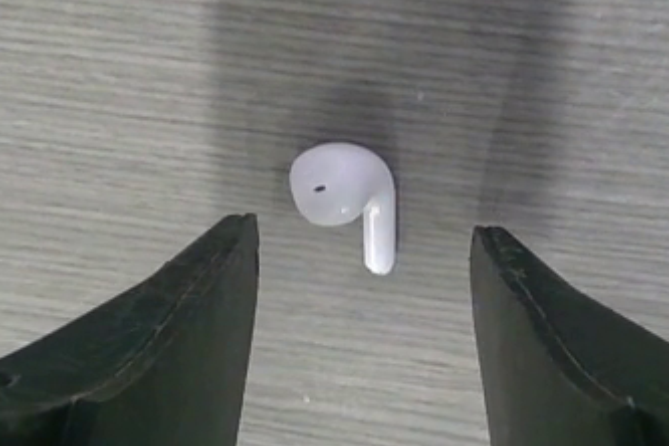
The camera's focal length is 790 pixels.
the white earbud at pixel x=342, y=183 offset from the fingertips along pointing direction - 0.005 meters
